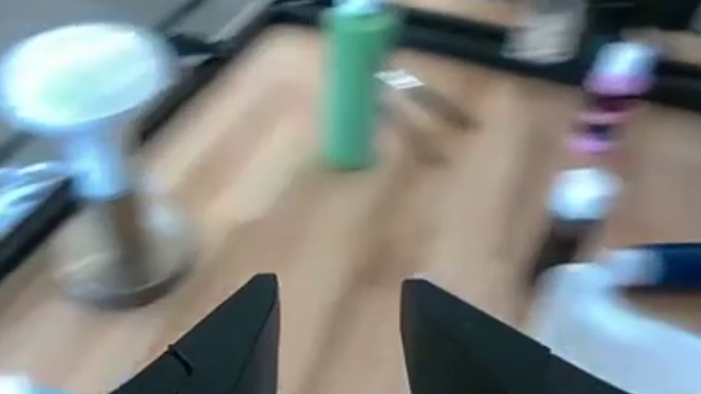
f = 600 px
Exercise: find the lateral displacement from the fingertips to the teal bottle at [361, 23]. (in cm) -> 4.4cm to the right
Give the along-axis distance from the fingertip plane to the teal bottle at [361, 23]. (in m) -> 0.360m
